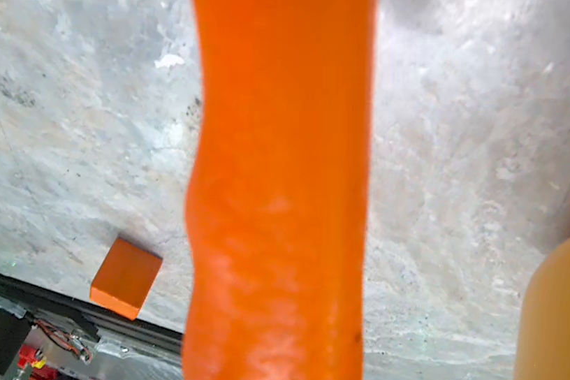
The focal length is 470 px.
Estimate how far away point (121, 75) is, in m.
0.153
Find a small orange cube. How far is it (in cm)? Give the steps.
Position in the image: (121, 284)
Endpoints: (100, 267), (149, 290)
Span in the image = sqrt((149 - 100)^2 + (290 - 267)^2) = 54 px
Actual span: about 2.9 cm
Distance from the camera = focal length * actual span / span in the image = 470 * 2.9 / 54 = 25.2 cm
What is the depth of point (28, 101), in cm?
18.7
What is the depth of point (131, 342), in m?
0.478
